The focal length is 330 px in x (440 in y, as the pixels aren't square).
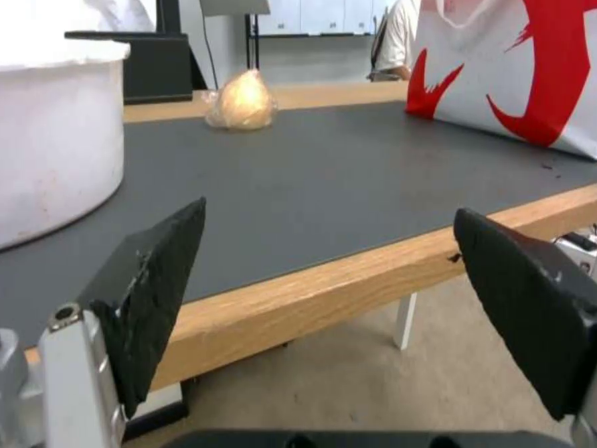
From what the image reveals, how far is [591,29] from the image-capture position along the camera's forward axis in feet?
1.145

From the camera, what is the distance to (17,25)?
61.5 centimetres

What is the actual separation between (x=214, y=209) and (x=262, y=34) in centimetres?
279.3

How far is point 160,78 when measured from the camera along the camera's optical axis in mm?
617

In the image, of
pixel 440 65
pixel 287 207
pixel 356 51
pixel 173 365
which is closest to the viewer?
pixel 173 365

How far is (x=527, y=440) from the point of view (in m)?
0.052

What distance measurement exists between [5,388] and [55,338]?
0.014 metres

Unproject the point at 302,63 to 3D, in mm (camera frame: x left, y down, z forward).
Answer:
(-35, -1174, 3152)

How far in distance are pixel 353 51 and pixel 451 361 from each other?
2714mm

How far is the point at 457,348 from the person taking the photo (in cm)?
130.3

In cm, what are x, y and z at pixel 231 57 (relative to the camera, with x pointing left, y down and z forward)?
(59.0, -109.2, 284.0)

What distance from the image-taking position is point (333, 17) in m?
3.015

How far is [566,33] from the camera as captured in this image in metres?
0.359

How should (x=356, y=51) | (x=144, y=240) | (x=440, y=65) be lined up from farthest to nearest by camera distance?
(x=356, y=51) → (x=440, y=65) → (x=144, y=240)

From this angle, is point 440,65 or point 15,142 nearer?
point 15,142

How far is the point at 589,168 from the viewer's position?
1.217 feet

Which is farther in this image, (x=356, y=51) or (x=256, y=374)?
(x=356, y=51)

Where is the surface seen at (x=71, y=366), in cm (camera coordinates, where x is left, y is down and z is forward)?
(4.7, 2.2, 6.7)

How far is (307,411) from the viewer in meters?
1.092

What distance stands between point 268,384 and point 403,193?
3.240ft

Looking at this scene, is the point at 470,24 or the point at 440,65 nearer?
the point at 470,24

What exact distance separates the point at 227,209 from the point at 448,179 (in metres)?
0.231

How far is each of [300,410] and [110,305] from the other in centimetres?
111.1
